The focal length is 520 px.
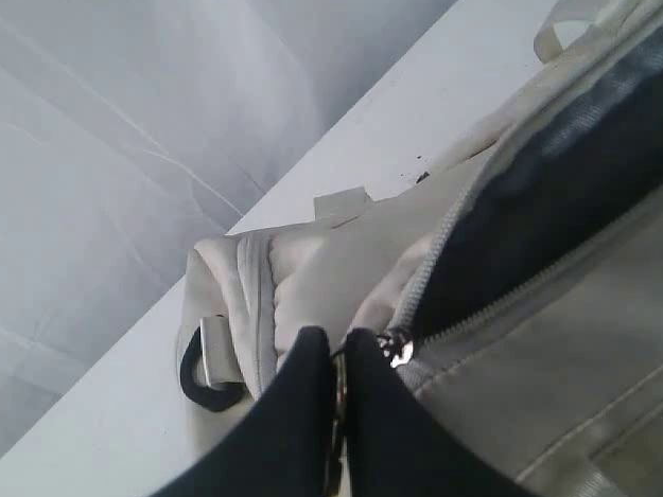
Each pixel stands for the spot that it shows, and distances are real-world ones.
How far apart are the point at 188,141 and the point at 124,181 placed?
0.315 ft

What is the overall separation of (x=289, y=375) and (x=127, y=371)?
24.60 inches

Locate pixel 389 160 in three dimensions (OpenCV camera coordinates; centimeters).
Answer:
(7.0, -10.6, 62.3)

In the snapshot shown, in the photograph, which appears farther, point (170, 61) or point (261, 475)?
point (170, 61)

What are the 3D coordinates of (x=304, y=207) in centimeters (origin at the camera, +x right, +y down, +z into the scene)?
(-3.4, -5.3, 66.6)

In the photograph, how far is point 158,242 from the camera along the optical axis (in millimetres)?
732

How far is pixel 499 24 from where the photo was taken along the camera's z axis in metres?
0.678

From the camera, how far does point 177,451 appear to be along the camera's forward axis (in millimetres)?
509

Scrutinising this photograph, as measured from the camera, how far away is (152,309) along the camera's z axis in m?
0.723

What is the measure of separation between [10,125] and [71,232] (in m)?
0.151

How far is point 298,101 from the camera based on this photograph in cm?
77.9

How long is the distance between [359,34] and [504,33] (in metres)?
0.220

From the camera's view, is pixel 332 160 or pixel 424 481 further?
pixel 332 160

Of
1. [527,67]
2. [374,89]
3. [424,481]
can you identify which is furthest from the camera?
[374,89]

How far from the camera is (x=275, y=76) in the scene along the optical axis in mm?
737

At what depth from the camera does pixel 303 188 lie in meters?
0.701

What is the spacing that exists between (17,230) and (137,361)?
0.215 m

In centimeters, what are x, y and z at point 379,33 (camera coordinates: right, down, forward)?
(7.3, -33.0, 79.1)

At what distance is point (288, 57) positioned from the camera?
735 mm

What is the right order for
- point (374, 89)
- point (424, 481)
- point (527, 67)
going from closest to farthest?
point (424, 481)
point (527, 67)
point (374, 89)

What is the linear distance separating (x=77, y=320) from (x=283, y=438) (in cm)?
74.4

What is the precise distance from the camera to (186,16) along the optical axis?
618 mm
